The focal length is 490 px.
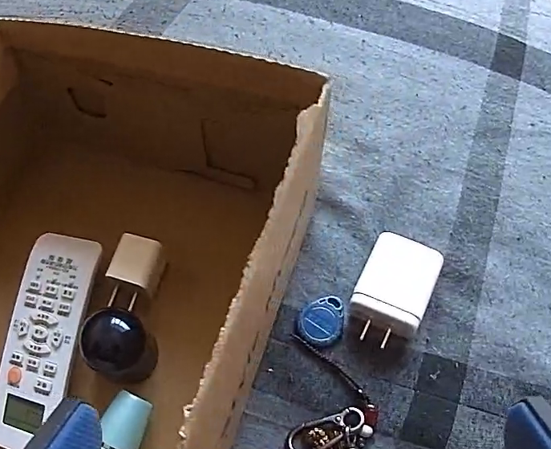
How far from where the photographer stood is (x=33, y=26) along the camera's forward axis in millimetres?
252

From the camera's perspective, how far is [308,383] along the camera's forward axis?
0.873 feet

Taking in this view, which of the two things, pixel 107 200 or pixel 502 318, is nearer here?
pixel 502 318

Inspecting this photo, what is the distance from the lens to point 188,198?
321 mm

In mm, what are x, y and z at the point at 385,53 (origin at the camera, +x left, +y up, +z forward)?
(-87, 140, 378)

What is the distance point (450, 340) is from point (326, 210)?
0.369ft

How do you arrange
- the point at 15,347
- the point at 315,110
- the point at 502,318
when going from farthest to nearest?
the point at 502,318
the point at 15,347
the point at 315,110

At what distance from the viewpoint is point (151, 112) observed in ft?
0.947

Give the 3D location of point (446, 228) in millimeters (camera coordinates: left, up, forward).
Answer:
(-110, -2, 307)

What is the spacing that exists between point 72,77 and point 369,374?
0.254m

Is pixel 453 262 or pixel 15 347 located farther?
pixel 453 262

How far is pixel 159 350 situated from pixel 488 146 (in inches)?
10.47

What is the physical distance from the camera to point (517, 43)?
1.265ft

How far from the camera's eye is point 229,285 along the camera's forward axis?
0.293m

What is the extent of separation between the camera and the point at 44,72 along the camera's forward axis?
0.284 metres

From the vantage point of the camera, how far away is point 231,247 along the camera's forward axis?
304 mm

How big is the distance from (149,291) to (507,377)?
0.711 feet

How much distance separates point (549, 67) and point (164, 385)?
39.9 cm

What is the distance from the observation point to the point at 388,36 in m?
0.387

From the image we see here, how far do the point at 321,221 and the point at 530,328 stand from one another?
0.492 ft

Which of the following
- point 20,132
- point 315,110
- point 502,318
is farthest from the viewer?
point 20,132

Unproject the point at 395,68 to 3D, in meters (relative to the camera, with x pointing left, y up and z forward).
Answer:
(-0.093, 0.124, 0.370)
